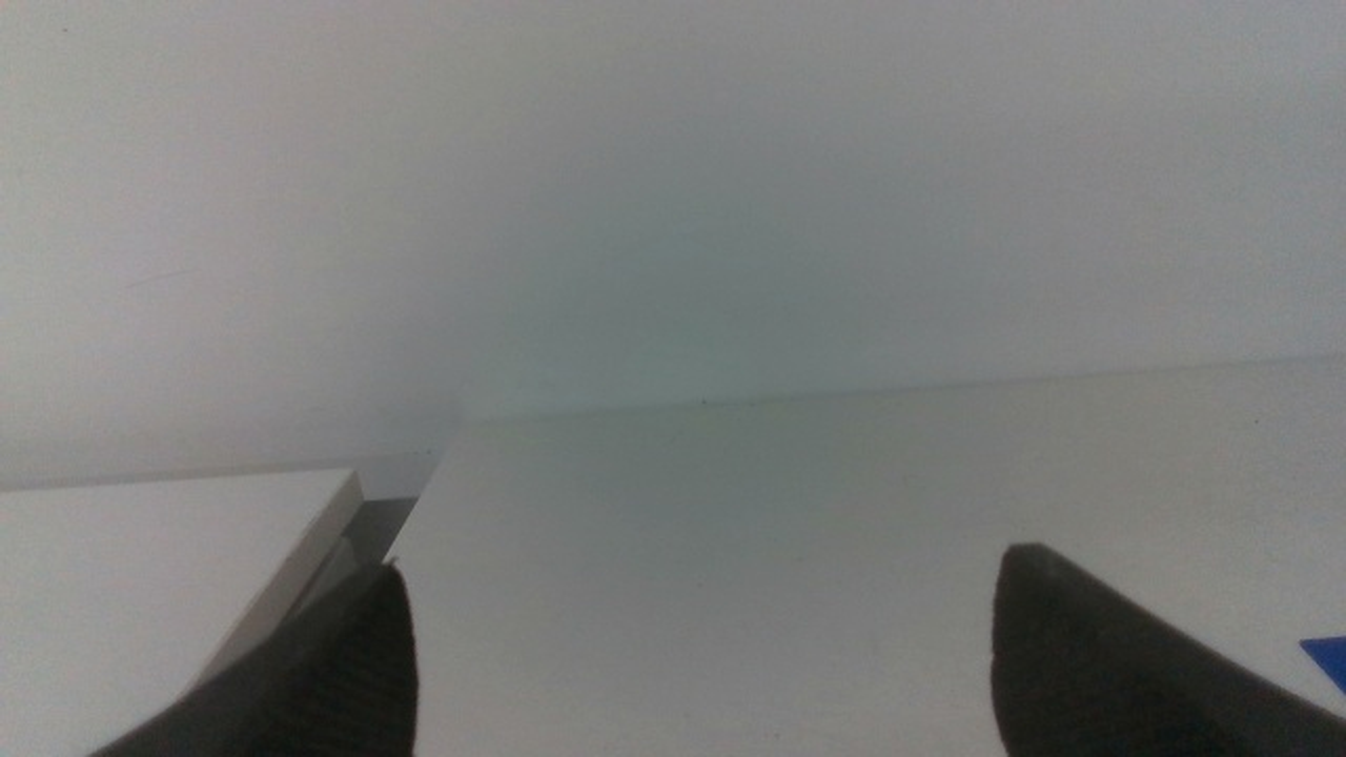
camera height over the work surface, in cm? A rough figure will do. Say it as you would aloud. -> twenty-seven centimetres
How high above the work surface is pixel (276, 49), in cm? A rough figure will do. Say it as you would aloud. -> twenty-six centimetres
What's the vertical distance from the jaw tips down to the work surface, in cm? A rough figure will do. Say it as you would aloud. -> twenty centimetres
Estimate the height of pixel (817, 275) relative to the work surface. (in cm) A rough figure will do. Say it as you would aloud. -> nine centimetres
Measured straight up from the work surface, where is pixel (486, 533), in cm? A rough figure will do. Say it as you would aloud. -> zero centimetres
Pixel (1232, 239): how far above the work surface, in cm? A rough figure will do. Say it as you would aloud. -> nine centimetres
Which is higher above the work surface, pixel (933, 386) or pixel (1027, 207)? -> pixel (1027, 207)
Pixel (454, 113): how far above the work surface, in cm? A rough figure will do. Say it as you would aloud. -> twenty-one centimetres
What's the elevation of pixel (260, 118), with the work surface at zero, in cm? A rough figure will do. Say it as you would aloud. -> twenty-two centimetres
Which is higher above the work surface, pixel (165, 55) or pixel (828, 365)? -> pixel (165, 55)
